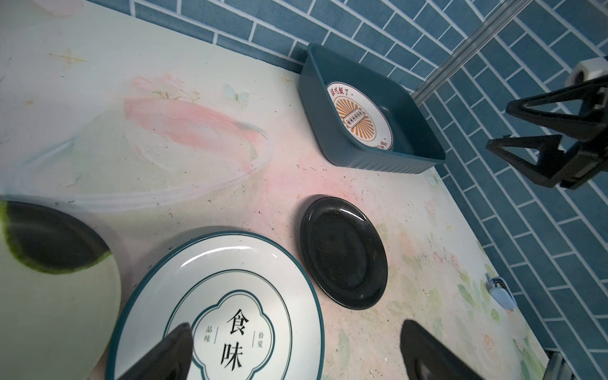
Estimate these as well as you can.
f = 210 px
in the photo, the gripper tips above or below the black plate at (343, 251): below
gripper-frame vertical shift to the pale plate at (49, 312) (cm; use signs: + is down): 4
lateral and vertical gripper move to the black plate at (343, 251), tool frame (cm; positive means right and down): (7, 10)
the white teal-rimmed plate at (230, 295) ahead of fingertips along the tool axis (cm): 10
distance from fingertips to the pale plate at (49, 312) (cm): 19
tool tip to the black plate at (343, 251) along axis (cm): 19
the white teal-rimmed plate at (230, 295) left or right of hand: left
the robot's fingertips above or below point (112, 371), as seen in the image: above
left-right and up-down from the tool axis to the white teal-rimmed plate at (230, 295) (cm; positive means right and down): (-6, 8)
